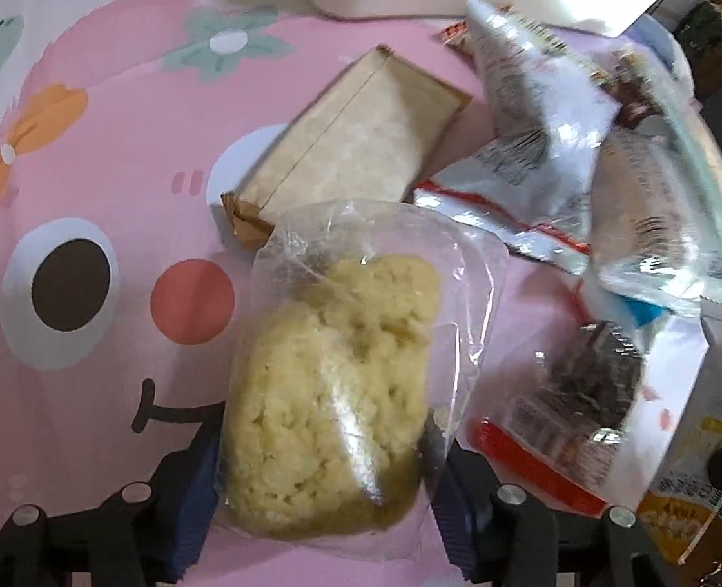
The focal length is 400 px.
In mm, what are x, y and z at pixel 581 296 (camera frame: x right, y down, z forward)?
(111, 0, 177)

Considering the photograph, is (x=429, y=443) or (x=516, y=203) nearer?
(x=429, y=443)

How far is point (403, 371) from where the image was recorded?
95 millimetres

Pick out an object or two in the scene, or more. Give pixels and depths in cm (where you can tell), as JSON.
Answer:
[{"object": "clear-wrapped yellow cake", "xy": [328, 390]}, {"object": "pink cartoon tablecloth", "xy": [77, 151], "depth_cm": 15.1}]

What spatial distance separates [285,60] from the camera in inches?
7.19

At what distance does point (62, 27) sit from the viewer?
0.171 metres

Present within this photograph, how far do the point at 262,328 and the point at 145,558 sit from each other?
0.062 meters

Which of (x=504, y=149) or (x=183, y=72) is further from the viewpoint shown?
(x=183, y=72)

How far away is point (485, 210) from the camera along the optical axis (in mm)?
157

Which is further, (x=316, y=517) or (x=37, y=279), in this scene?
(x=37, y=279)

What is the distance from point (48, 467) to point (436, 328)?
162 millimetres

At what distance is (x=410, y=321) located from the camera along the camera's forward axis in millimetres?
97

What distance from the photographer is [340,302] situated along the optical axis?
0.097 meters

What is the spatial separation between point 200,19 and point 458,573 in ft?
1.055

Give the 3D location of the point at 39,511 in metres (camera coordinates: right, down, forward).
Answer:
(-0.066, 0.045, 0.052)

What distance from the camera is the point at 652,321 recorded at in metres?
0.166

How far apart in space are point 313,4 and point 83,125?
15.4cm

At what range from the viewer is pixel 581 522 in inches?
2.63
